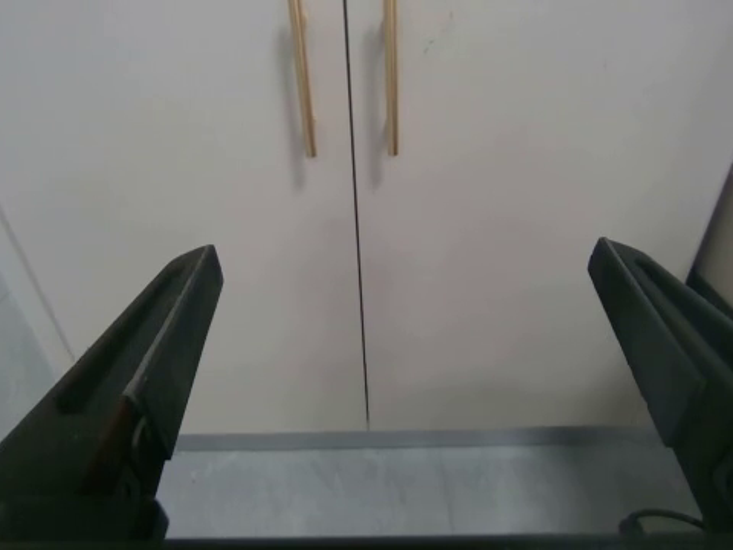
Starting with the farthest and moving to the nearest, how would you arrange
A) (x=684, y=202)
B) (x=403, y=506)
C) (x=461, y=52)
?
(x=403, y=506) > (x=684, y=202) > (x=461, y=52)

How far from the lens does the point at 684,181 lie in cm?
53.5

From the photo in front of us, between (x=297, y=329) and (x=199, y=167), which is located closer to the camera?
(x=199, y=167)

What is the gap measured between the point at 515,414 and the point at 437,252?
12.90 inches

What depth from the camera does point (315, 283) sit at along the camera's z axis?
2.010ft

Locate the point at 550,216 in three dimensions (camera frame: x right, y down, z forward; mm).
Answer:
(208, -66, 559)

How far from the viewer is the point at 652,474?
32.33 inches

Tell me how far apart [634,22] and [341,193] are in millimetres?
319

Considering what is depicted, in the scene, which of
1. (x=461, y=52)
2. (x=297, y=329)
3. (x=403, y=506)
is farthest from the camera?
(x=403, y=506)

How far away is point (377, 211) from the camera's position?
55.7 cm

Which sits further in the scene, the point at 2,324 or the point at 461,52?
the point at 2,324

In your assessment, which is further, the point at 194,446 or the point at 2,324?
the point at 194,446

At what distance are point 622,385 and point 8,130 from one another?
0.83m

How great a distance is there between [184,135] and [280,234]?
14.5cm

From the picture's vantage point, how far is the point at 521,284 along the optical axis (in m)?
0.61

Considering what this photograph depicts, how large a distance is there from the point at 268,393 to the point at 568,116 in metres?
0.53

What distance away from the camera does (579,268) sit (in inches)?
23.51

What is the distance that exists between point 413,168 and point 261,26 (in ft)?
0.65

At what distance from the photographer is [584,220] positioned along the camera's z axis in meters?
0.56

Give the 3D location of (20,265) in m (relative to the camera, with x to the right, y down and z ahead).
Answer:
(-0.415, -0.012, 0.596)

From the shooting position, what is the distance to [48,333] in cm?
65.7

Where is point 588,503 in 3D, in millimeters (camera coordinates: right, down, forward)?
(361, 371, 792)

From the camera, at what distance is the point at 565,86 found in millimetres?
478
